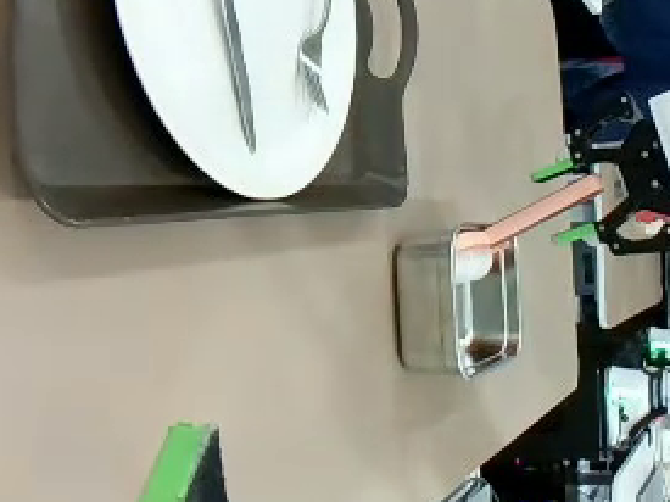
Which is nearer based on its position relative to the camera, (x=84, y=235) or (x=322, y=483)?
(x=84, y=235)

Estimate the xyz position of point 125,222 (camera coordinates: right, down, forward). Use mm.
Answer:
(-97, -12, 403)

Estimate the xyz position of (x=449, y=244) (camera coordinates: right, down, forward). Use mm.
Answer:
(88, -4, 680)

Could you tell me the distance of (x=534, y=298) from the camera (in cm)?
108.4

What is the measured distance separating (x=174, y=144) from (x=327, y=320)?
199 millimetres

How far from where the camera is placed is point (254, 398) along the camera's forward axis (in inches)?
20.76

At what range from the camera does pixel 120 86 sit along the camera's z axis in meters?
0.426

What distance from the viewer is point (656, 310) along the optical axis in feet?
11.354

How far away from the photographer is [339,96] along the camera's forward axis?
1.941ft

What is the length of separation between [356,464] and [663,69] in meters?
1.618

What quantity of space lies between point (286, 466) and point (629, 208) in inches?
13.61

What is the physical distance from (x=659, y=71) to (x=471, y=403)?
1.395 meters

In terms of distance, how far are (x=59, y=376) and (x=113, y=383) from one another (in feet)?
0.120

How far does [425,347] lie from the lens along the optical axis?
2.278ft

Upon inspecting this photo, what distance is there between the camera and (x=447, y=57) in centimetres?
85.1

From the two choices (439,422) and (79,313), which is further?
(439,422)

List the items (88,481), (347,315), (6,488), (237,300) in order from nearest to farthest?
(6,488)
(88,481)
(237,300)
(347,315)

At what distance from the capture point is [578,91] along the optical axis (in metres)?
2.077

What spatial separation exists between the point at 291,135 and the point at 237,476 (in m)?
0.207

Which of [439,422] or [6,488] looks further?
[439,422]

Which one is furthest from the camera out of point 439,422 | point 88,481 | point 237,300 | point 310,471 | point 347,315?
point 439,422

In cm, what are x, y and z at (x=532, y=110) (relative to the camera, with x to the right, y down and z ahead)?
(25.4, -18.2, 111.8)

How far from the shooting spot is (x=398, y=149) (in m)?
0.685
